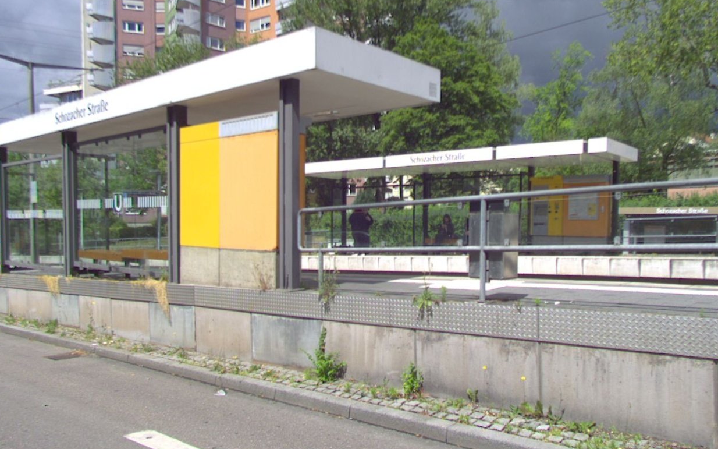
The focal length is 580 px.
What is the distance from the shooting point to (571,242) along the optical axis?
4.39 meters

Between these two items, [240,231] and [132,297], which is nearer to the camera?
[240,231]

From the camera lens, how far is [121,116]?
348 inches

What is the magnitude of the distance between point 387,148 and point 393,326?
101ft

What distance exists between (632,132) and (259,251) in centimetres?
3344

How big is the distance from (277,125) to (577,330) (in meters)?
3.88

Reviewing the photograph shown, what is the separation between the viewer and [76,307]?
10.1 m

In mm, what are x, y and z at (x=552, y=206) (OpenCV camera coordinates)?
(5186, -460, 15586)

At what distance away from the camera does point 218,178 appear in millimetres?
7312

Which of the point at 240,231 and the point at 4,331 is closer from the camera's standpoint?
the point at 240,231

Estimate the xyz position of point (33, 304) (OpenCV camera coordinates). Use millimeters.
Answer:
(-6388, 1521, 11336)

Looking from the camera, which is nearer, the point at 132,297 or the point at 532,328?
the point at 532,328

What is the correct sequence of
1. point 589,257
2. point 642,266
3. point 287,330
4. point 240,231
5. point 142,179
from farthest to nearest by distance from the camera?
1. point 142,179
2. point 589,257
3. point 642,266
4. point 240,231
5. point 287,330

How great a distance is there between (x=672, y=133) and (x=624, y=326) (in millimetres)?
33026

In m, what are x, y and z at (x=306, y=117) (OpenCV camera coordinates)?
(-0.62, -1.23, 6.91)

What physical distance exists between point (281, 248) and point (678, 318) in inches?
160

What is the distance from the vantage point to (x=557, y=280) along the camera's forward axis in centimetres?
639

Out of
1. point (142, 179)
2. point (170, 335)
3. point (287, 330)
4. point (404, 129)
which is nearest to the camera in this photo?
point (287, 330)

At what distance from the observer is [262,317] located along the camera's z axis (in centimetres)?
667

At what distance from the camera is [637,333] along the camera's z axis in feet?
12.9

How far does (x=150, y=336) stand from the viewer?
8383 mm

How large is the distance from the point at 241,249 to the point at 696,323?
4889mm

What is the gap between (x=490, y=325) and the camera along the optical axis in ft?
15.5
